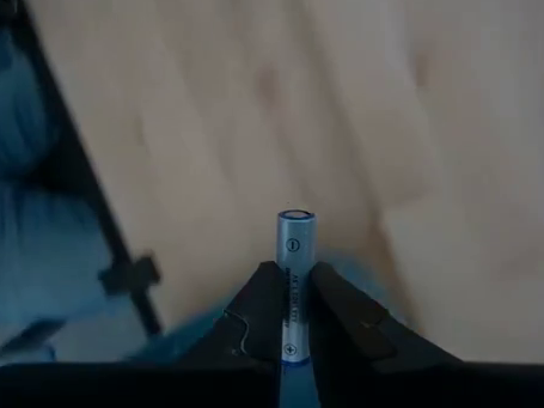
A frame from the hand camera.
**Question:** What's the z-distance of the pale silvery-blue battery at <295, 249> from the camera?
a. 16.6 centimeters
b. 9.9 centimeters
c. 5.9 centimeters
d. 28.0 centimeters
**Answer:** b

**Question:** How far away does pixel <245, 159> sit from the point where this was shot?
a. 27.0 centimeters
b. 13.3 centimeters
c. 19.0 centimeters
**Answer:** a

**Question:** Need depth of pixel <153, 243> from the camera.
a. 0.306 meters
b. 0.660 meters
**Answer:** a

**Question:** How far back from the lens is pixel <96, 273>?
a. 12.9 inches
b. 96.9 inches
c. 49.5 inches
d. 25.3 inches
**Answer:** a

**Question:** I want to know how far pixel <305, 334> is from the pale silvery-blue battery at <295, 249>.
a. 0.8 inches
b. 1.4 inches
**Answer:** a

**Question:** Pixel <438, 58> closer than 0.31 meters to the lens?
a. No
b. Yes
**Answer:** b

